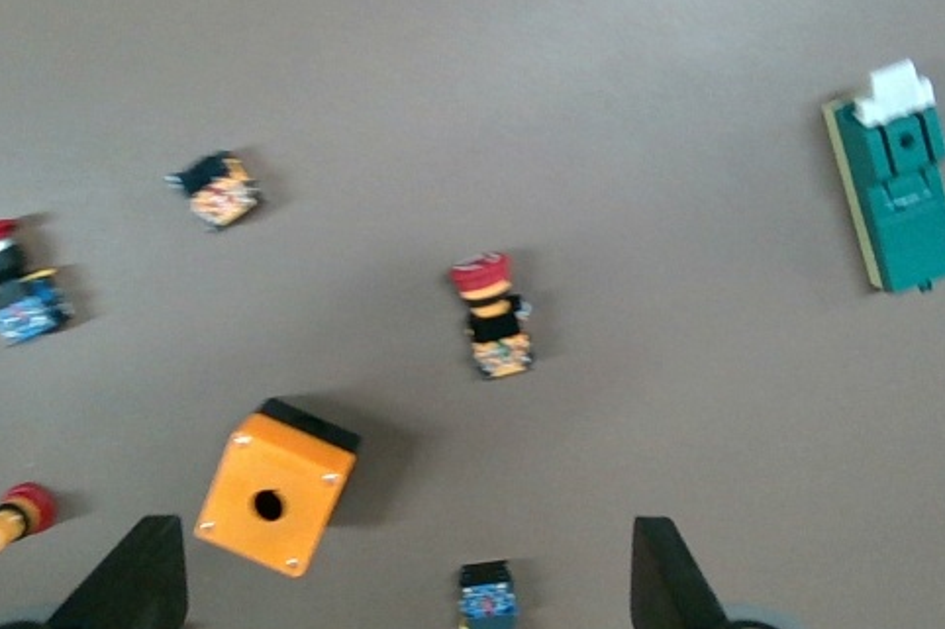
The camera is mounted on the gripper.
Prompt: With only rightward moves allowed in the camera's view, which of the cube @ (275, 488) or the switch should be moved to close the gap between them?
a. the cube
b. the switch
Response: a. the cube

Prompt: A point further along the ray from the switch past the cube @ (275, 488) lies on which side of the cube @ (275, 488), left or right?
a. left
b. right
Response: a. left

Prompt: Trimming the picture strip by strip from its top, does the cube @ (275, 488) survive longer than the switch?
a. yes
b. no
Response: a. yes

